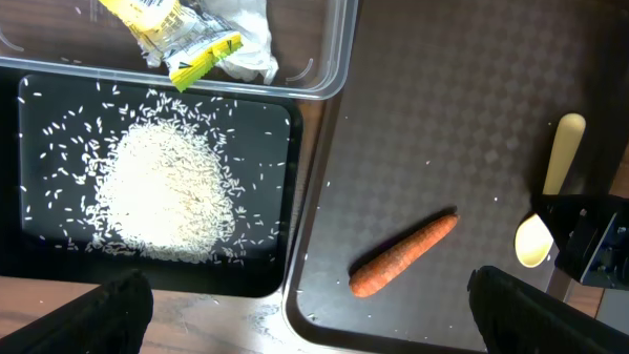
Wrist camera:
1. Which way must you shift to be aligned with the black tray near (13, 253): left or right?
Left.
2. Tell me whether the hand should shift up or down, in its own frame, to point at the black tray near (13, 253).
Down.
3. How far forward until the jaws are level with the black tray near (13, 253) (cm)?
Around 17.8 cm.
